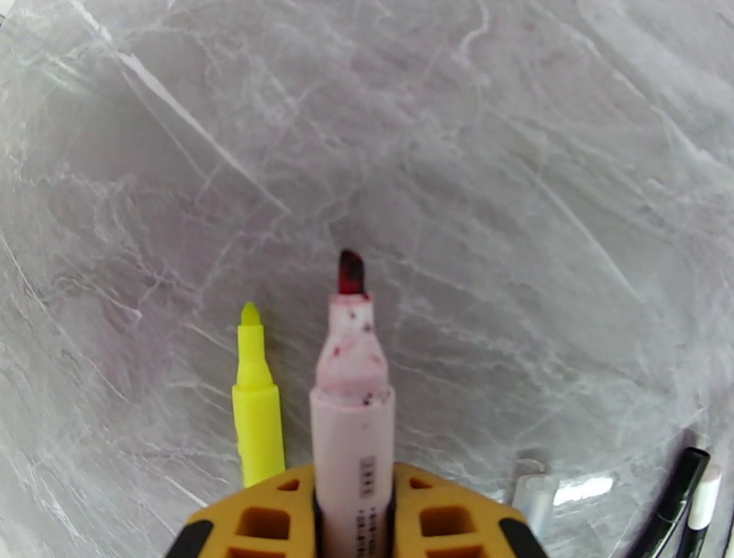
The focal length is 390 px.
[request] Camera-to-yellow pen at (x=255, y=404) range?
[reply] 108 millimeters
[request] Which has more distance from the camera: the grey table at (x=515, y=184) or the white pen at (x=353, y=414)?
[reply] the grey table
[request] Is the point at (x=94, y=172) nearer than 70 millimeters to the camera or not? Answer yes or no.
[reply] no
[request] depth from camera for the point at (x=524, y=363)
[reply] 112 millimeters
